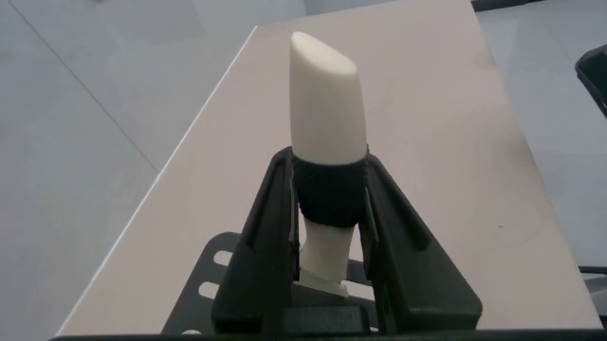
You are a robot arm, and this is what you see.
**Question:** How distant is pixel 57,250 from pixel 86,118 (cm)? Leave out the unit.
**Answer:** 17.8

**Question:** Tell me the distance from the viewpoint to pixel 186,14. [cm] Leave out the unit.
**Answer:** 61.7

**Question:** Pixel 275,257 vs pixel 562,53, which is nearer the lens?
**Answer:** pixel 275,257

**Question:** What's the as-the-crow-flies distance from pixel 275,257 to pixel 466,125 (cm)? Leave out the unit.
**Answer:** 48.7

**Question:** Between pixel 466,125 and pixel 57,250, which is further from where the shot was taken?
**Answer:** pixel 466,125

